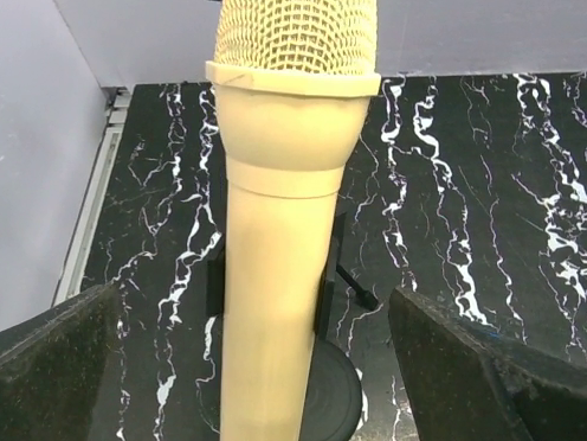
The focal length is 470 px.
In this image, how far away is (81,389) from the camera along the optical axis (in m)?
0.114

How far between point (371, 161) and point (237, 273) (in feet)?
1.363

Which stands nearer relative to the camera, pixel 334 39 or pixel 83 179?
pixel 334 39

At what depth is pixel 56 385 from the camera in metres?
0.099

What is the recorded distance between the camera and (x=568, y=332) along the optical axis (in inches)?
17.03

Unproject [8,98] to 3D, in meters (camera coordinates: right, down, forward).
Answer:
(-0.282, -0.121, 0.441)

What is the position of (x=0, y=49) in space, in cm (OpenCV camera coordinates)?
(-28.2, -16.5, 43.1)

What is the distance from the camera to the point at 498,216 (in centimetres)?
50.0

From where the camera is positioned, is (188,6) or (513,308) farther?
(188,6)

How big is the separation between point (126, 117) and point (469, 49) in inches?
17.62

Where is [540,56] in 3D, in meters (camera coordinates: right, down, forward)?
(0.299, -0.199, 0.591)

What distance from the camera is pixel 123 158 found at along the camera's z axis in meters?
0.566

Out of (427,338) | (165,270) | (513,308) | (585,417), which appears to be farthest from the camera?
(165,270)

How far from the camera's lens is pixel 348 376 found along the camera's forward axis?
41.8 cm

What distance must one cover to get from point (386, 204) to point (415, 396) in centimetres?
39.6

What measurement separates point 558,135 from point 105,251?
0.527 m

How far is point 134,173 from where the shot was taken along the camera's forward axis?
0.552 m

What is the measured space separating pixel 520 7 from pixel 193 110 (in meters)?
0.397

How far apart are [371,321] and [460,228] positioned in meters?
0.142

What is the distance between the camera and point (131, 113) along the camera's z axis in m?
0.605

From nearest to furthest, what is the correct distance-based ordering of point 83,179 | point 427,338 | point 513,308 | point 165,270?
point 427,338 < point 513,308 < point 165,270 < point 83,179

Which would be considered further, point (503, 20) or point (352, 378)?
point (503, 20)

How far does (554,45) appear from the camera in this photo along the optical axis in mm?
578
